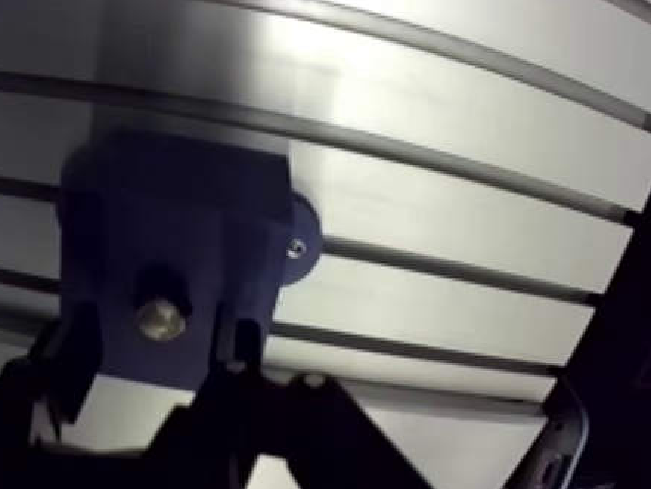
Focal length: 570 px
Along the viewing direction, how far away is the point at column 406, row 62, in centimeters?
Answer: About 22.2 centimeters
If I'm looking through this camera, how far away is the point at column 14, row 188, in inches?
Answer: About 9.2 inches
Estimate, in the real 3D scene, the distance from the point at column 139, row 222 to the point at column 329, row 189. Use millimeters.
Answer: About 101 millimeters
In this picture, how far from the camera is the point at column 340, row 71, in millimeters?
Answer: About 222 millimeters
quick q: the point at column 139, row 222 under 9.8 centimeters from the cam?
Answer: Nope
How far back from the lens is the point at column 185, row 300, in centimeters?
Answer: About 17.7 centimeters
